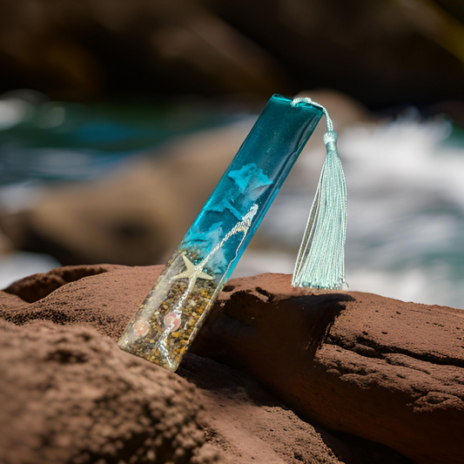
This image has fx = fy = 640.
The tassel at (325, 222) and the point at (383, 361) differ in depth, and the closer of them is the point at (383, 361).
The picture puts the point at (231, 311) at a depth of thirty-two centimetres.
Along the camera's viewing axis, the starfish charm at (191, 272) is twenty-eight centimetres out.
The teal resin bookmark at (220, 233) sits twenty-nine centimetres from the camera.
